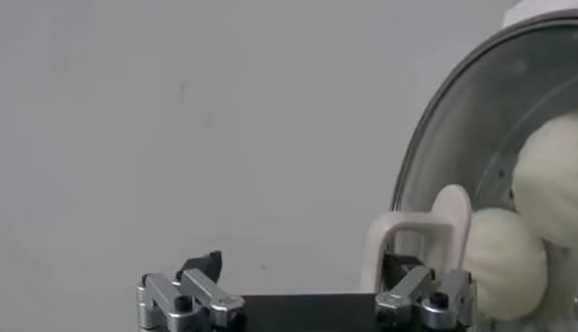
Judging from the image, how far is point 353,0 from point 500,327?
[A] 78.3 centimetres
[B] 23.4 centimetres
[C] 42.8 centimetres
C
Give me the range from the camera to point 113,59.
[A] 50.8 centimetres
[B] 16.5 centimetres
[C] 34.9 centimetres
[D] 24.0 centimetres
A
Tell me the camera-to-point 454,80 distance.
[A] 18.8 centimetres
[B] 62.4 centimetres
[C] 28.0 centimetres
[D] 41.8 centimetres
C
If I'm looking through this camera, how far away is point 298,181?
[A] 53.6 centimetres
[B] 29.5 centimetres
A
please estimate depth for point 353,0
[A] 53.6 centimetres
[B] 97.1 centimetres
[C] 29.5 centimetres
A
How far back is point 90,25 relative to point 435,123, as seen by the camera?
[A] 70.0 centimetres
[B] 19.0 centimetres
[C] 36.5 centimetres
B
